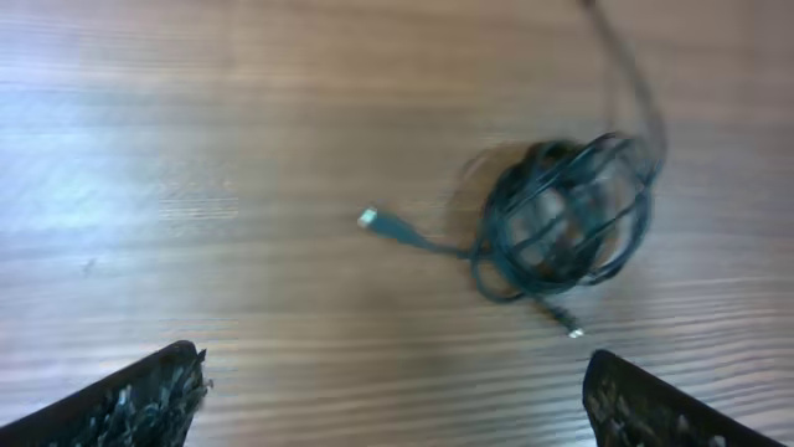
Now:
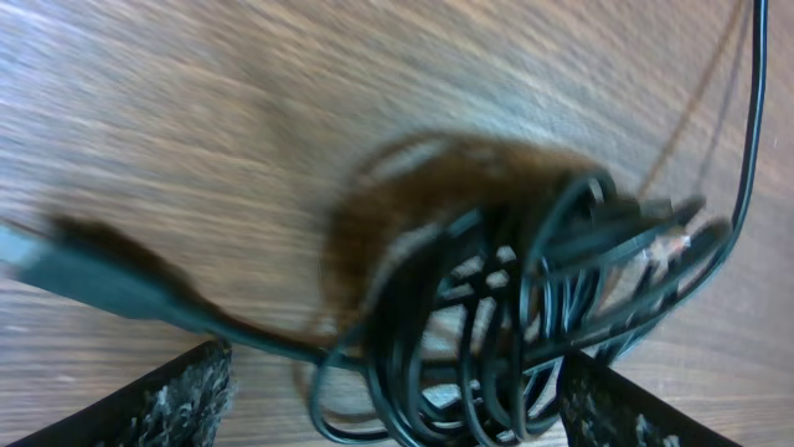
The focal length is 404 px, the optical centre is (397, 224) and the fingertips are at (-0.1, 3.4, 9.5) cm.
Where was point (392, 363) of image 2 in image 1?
[506, 241]
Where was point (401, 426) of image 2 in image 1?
[522, 273]
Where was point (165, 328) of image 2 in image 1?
[409, 248]
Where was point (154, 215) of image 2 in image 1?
[398, 204]
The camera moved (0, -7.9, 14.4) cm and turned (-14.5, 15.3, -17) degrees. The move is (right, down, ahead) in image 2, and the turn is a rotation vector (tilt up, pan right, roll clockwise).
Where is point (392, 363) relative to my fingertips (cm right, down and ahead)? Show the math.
In image 1: (506, 241)
Lens distortion: small
With the camera's turn undone = (506, 241) rotated by (14.5, -15.3, 17) degrees = (403, 155)
Shift in y = 155 - 363 = -208 px
Pixels from centre = 155 - 224 = -69 px
Depth = (focal length * move down - pixels from centre * move ahead) / shift = (404 * (-7.9) - (-69) * 14.4) / (-208) = (-3191.6 - (-993.6)) / (-208) = -2198 / (-208) = 10.6 cm
Right of the camera = (x - centre x) * depth / focal length = (392 - 397) * 10.6 / 404 = -0.1 cm
Down from the camera = (y - centre y) * depth / focal length = (363 - 224) * 10.6 / 404 = 3.6 cm
From the fingertips = (right, down, depth) - fingertips = (-0.1, 3.6, 10.6) - (-0.1, 3.4, 9.5) = (0.0, 0.2, 1.1) cm
Would the fingertips close on that exact spot? maybe
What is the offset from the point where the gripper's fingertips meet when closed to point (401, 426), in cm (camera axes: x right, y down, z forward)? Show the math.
In image 1: (522, 273)
Lens distortion: small
With the camera's turn undone = (522, 273) rotated by (14.5, -15.3, 17) degrees = (407, 188)
Shift in y = 188 - 426 = -238 px
Pixels from centre = 188 - 224 = -36 px
Depth = (focal length * move down - pixels from centre * move ahead) / shift = (404 * (-7.9) - (-36) * 14.4) / (-238) = (-3191.6 - (-518.4)) / (-238) = -2673.2 / (-238) = 11.2 cm
Right of the camera = (x - centre x) * depth / focal length = (401 - 397) * 11.2 / 404 = 0.1 cm
Down from the camera = (y - centre y) * depth / focal length = (426 - 224) * 11.2 / 404 = 5.6 cm
From the fingertips = (right, down, depth) - fingertips = (0.1, 5.6, 11.2) - (-0.1, 3.4, 9.5) = (0.2, 2.2, 1.7) cm
Would the fingertips close on that exact spot? no
